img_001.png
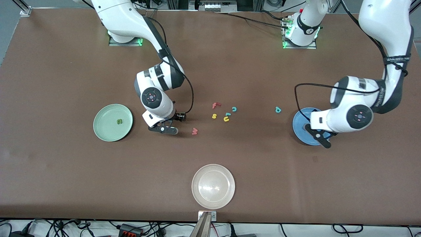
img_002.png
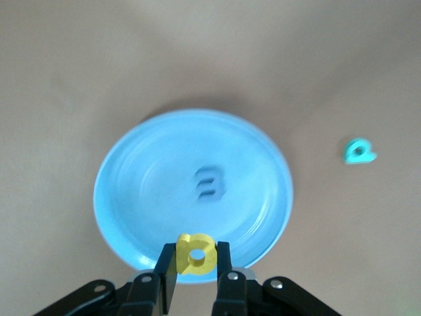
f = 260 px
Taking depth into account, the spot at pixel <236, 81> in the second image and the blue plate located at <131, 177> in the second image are 14.0 centimeters apart.
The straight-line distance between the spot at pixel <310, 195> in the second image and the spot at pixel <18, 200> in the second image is 31.5 centimeters.
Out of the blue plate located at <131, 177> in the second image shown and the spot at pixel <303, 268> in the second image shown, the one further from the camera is the spot at pixel <303, 268> in the second image shown.
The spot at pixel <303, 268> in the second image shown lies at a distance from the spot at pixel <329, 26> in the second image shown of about 28.3 centimeters.
